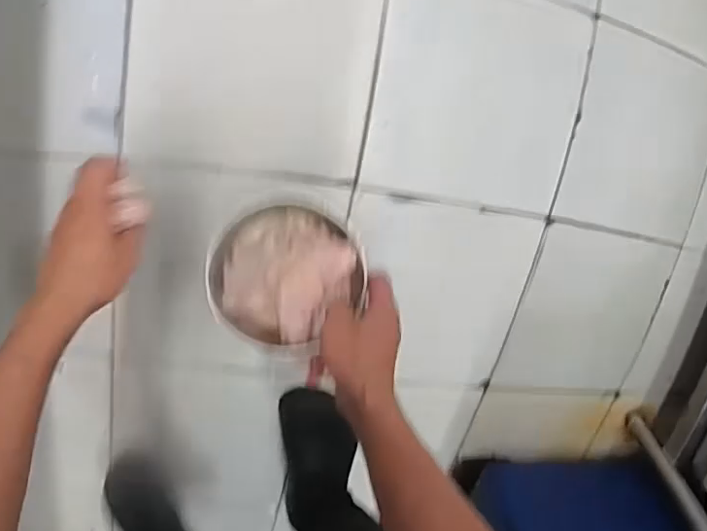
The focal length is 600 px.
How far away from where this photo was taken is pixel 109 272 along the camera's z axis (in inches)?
18.15

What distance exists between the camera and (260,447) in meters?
0.881

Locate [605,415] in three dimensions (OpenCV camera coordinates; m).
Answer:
(0.504, 0.274, 1.066)

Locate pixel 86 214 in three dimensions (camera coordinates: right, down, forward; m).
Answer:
(-0.221, -0.044, 0.462)

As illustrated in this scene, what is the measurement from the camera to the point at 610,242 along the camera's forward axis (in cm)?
90.0

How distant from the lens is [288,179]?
75.4 centimetres

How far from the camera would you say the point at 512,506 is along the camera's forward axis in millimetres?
943

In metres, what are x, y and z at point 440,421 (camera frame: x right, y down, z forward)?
(0.154, 0.255, 0.977)

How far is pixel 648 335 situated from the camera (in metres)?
1.006

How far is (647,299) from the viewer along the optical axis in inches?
37.99

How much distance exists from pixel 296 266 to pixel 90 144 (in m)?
0.329

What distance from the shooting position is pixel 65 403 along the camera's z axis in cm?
85.4

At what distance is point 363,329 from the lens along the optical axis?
53.1cm
